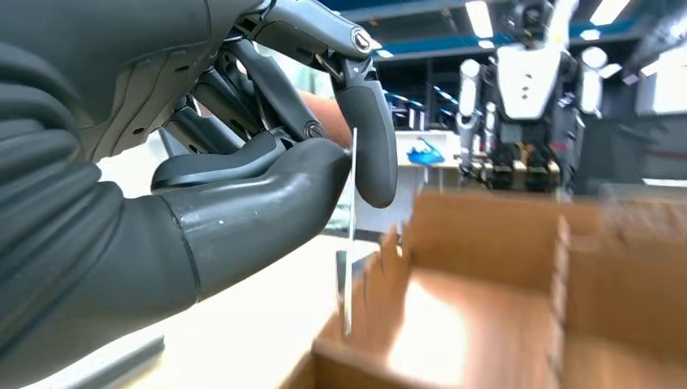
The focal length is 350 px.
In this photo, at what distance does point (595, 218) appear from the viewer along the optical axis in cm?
19.2

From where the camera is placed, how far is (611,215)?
0.168m

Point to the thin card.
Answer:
(351, 236)
